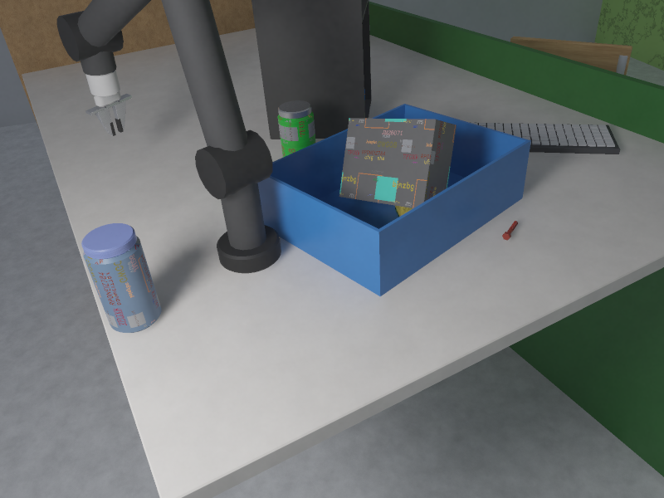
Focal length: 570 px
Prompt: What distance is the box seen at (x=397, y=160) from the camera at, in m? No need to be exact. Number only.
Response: 1.0

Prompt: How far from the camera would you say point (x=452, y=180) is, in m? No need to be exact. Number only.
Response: 1.2

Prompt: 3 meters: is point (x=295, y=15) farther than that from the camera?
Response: No

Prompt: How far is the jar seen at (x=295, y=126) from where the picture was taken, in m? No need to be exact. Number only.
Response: 1.2

